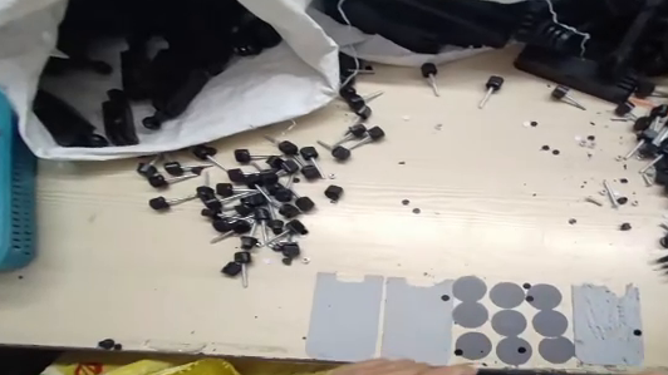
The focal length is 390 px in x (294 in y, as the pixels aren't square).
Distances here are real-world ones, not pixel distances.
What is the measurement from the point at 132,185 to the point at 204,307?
181 mm

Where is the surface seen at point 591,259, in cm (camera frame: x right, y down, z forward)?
(25.1, 8.7, 33.7)

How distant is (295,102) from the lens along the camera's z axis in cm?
45.2

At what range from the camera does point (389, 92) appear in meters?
0.472

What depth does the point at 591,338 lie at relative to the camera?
0.299m

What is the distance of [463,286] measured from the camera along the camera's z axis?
0.347 m

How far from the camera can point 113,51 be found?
0.535 m

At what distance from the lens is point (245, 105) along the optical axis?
1.487 ft

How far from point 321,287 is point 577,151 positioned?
323 mm

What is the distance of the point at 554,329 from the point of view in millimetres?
309

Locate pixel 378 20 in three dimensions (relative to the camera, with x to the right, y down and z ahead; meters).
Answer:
(0.056, -0.223, 0.491)

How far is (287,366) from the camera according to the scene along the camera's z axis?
40.4 centimetres

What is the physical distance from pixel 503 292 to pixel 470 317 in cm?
4.5

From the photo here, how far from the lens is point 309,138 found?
0.456 meters

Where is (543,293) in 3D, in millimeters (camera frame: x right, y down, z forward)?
(199, 130, 329)
